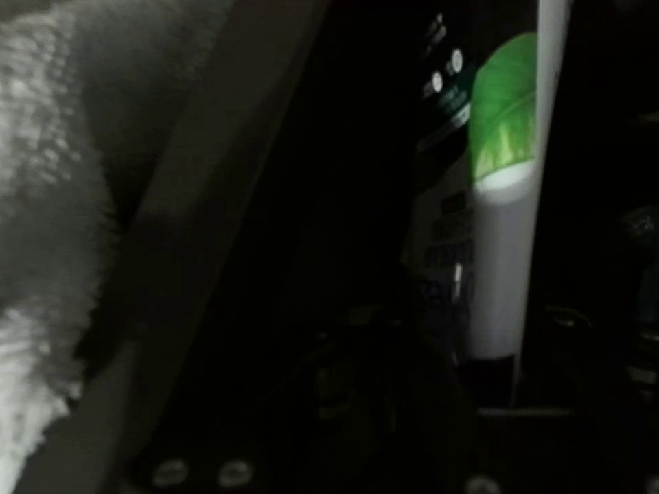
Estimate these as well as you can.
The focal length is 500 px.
quick q: the point at [128, 401] under 5cm from the cam? no
What's the 3D distance the point at [189, 196] to the point at [354, 322]? Report lengths in cm. 5.3cm
The point at [237, 134] to the point at [53, 219], how far? Report lengths in cm. 3.7cm
If I'm looking through this camera, how far away is the point at [93, 55]? Report lengths in cm. 9.4cm
Check whether the distance from the camera to the point at [189, 196] exceeds 5.6cm. yes
